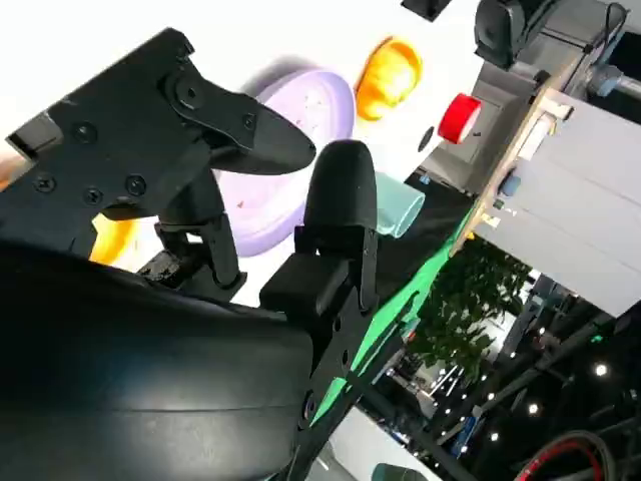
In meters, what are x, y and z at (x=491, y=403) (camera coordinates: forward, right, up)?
(4.360, 1.906, -1.779)

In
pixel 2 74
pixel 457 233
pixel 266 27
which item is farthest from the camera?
pixel 457 233

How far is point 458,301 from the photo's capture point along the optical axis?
12.284 ft

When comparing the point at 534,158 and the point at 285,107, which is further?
the point at 534,158

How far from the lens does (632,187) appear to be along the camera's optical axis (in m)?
1.940

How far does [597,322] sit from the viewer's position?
159.03 inches

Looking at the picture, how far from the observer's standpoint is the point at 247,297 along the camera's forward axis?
1.583 feet

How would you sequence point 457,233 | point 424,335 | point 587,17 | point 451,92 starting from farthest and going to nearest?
point 424,335 → point 587,17 → point 457,233 → point 451,92

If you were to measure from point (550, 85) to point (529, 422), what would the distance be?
3872 millimetres

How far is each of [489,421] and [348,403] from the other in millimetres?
3864

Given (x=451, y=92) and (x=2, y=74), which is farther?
(x=451, y=92)

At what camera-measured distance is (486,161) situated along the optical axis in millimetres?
2094

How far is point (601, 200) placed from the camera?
6.701ft

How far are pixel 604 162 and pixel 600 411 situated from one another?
2989mm

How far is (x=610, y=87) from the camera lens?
2.100 meters

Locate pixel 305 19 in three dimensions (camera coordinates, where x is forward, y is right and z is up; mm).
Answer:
(302, -12, 175)

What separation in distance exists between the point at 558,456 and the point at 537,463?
0.200 meters

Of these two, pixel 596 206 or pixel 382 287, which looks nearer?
pixel 382 287

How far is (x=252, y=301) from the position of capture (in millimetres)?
500

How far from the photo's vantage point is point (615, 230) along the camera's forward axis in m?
2.087

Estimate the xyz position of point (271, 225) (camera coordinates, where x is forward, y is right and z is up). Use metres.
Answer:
(0.416, -0.052, 0.020)

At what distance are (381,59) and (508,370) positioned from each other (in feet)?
15.685

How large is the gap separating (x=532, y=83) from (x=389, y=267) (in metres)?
1.425
